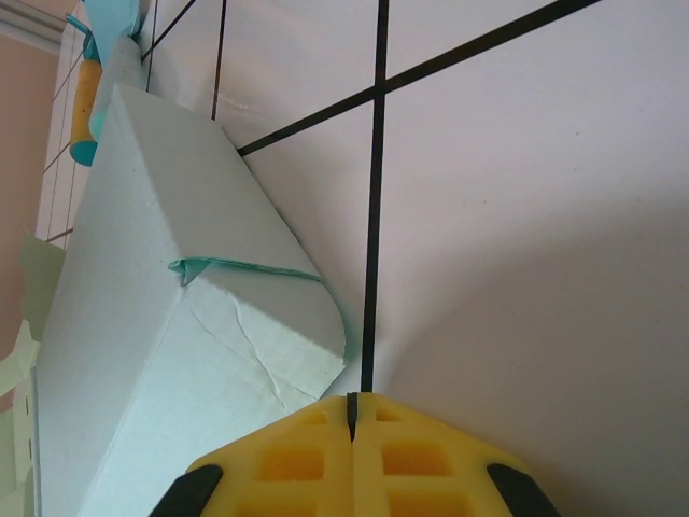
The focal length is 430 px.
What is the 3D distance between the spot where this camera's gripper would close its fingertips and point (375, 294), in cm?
3.0

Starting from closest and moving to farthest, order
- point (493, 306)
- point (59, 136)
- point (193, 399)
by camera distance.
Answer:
point (493, 306) → point (193, 399) → point (59, 136)

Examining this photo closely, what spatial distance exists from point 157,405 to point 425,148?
0.300ft

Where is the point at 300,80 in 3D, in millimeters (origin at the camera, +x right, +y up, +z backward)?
(-14, 60, -140)

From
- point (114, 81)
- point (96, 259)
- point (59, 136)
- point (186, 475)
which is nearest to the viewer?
point (186, 475)

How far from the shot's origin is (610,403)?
0.067 metres

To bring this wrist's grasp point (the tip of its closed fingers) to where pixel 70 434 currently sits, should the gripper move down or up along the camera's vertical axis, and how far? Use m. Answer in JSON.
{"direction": "down", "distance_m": 0.025}

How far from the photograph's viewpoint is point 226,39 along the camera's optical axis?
0.187 meters

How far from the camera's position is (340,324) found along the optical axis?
110 mm

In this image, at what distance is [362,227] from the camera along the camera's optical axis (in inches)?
4.39

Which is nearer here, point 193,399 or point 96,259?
point 193,399

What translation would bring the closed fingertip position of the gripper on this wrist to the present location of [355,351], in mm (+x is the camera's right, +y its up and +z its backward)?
(1, 12, -15)

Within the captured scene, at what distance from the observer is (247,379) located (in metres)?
0.102

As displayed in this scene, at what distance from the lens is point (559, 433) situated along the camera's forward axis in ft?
0.235

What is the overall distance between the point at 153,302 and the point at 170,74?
182mm

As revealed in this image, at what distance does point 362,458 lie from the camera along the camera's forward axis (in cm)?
6.4

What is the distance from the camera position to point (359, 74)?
0.119 metres

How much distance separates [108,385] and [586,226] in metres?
0.126

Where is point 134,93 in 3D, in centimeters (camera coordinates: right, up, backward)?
(-7.7, 6.2, -15.4)

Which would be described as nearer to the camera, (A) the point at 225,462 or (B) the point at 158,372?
(A) the point at 225,462

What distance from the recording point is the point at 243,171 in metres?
0.152

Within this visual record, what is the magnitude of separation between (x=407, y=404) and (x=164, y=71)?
0.783 ft

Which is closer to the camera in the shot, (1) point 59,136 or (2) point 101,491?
(2) point 101,491

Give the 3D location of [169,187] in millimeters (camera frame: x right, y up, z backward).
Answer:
(-47, 20, -115)

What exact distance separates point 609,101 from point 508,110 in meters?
0.018

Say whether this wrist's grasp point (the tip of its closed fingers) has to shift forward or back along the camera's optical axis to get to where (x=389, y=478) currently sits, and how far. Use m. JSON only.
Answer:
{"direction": "back", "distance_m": 0.034}
